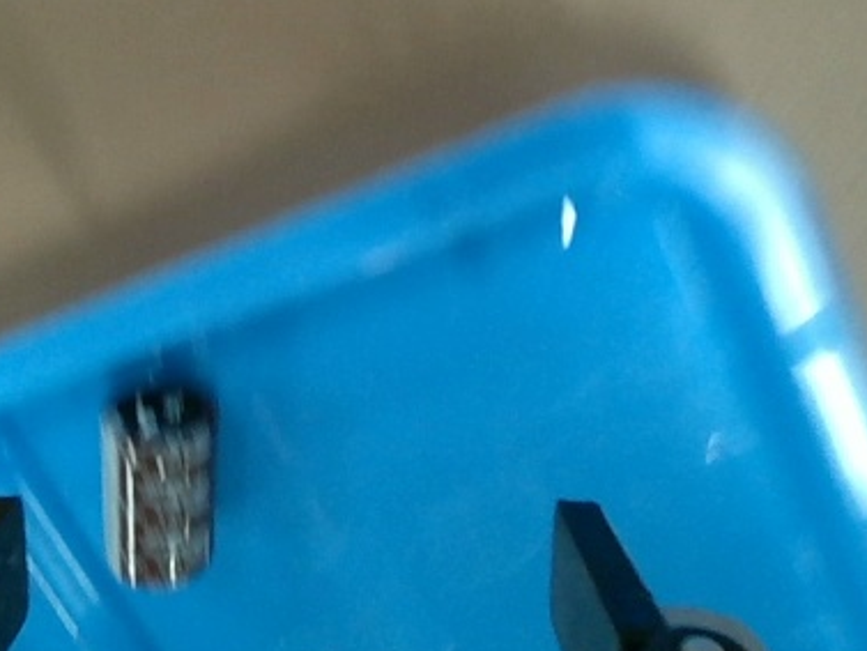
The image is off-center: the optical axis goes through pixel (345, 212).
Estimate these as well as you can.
[request] Measured from the gripper fingertips, where does the dark electrolytic capacitor sit? Use millimeters and the camera axes x right, y down, z forward, and give x, y, z.
[reply] (-38, 9, 70)
